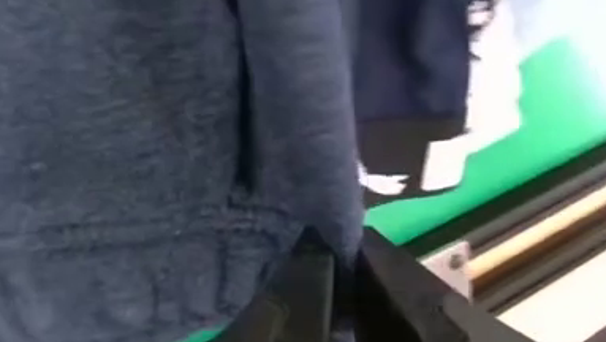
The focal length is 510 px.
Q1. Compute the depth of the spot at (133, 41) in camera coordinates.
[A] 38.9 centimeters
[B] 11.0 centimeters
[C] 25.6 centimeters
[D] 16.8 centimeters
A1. [D]

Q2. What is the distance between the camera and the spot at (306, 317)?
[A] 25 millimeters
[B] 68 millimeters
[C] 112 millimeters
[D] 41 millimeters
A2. [B]

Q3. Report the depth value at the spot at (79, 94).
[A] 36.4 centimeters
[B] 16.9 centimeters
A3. [B]

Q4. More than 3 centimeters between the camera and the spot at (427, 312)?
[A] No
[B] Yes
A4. [B]

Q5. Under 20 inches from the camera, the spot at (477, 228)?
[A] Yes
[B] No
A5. [A]

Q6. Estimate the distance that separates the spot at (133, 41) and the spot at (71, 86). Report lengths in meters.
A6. 0.025 meters

